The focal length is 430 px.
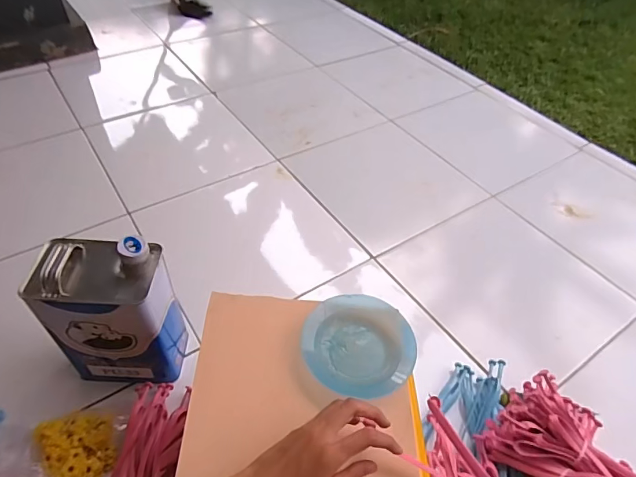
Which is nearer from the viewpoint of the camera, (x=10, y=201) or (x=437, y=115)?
(x=10, y=201)

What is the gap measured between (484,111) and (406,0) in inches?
49.77

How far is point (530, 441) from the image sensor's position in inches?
24.05

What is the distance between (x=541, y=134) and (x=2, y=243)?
1.523 m

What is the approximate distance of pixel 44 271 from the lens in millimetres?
541

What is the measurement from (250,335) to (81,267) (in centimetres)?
26.5

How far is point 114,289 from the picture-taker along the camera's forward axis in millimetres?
565

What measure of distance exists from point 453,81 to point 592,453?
1.178 m

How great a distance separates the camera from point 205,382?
0.474 metres

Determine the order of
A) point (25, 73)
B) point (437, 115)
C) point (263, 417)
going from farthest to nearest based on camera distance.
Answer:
point (437, 115), point (25, 73), point (263, 417)

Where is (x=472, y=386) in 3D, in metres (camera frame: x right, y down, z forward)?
(0.258, 0.249, 0.729)

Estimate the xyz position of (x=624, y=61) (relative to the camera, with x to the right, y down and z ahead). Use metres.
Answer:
(1.436, -0.833, 2.073)

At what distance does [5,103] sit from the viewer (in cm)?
120.4

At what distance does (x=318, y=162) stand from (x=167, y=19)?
106.0cm

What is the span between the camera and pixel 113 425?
0.623 m

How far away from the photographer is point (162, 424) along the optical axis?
24.74 inches

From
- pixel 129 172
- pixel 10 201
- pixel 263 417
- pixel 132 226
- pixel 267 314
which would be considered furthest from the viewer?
pixel 129 172

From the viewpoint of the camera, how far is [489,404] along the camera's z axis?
2.307ft

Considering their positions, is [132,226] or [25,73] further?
[25,73]

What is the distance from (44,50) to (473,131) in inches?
55.06

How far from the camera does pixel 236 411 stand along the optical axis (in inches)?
18.65

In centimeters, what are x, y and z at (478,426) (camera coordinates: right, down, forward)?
(25.3, 29.8, 69.0)

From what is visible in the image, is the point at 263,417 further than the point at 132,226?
No
